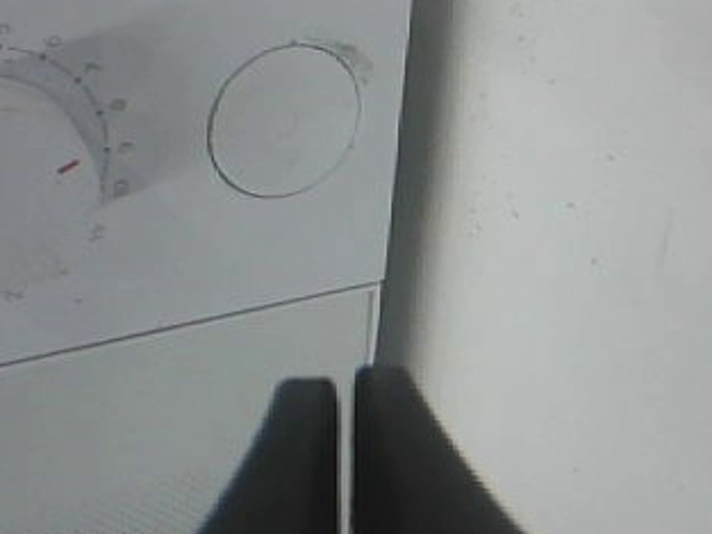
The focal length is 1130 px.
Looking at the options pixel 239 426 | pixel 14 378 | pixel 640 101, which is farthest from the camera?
pixel 239 426

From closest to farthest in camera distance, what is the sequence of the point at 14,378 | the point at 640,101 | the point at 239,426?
the point at 640,101
the point at 14,378
the point at 239,426

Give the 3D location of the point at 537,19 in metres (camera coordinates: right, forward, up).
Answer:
(0.037, 0.230, 0.051)

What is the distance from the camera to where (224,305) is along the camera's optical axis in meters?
0.255

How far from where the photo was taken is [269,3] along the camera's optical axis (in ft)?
0.732

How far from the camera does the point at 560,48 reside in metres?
0.225

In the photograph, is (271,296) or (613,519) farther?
(271,296)

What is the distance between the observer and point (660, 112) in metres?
0.200

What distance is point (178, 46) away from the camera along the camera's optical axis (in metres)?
0.218

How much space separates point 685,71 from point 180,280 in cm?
11.3

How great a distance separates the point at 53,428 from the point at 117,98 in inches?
3.05

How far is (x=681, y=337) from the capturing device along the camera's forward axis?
0.203 metres

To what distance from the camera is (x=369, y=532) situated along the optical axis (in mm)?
89

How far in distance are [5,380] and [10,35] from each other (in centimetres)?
7.6

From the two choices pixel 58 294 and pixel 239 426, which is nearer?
pixel 58 294

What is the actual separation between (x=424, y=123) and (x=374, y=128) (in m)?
0.029

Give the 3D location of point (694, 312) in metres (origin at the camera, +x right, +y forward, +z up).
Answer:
(0.058, 0.199, -0.008)

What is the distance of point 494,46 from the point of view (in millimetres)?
244

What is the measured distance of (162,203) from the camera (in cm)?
23.3

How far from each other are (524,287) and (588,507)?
4.6 centimetres

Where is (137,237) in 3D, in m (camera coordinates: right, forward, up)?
(-0.045, 0.235, 0.006)

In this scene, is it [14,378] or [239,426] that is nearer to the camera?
[14,378]

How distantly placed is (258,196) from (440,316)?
60 millimetres
